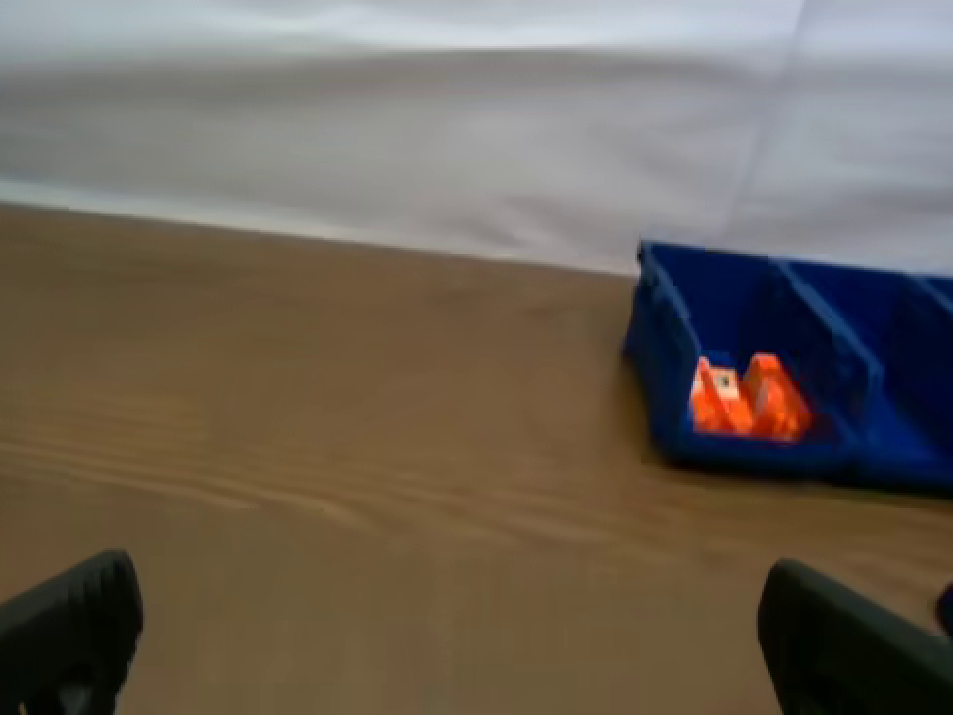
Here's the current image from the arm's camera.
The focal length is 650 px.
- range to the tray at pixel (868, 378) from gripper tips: 0.333m
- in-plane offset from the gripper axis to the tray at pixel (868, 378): 0.213m right, 0.085m down
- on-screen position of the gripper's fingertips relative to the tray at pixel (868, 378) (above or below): below
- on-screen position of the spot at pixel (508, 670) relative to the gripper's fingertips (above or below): below
